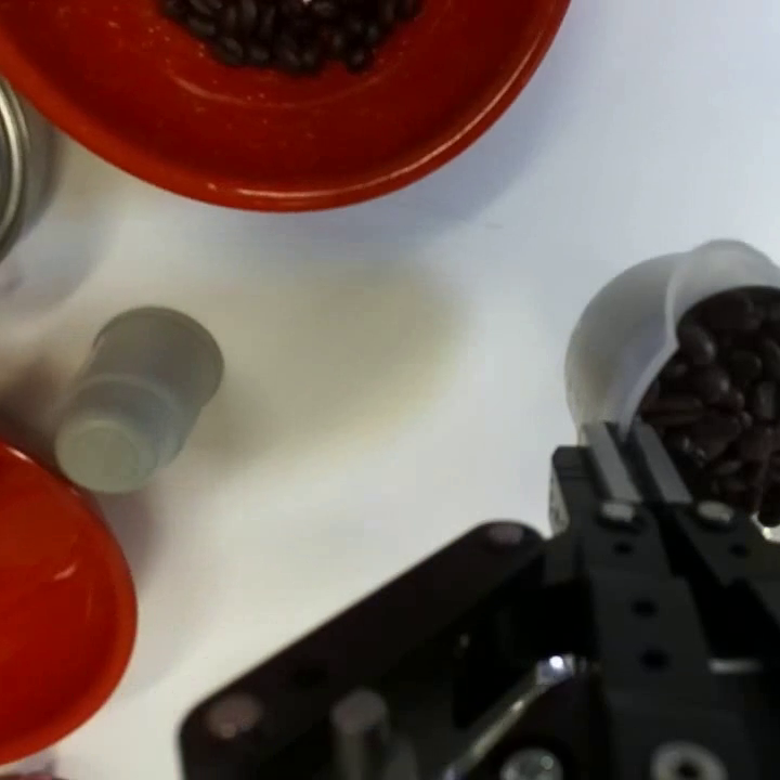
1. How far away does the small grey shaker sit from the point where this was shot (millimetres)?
235 mm.
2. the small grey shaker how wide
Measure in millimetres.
39 mm.
